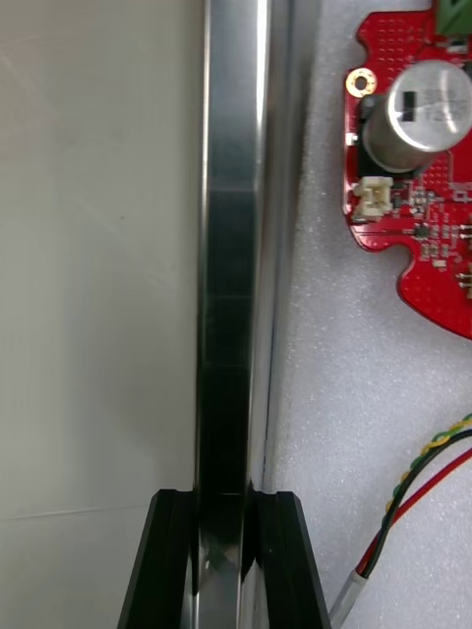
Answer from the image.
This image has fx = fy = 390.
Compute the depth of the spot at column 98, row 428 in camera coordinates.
I'd say 123 millimeters.
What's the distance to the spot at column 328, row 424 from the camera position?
It's roughly 123 millimeters from the lens.
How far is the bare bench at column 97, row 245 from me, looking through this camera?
Roughly 115 millimeters.
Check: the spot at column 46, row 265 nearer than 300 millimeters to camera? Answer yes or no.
yes
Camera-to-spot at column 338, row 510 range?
Its depth is about 129 millimeters.
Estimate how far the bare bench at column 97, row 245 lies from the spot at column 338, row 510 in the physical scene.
Looks like 116 millimeters.
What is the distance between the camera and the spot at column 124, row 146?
It's about 110 millimeters away.
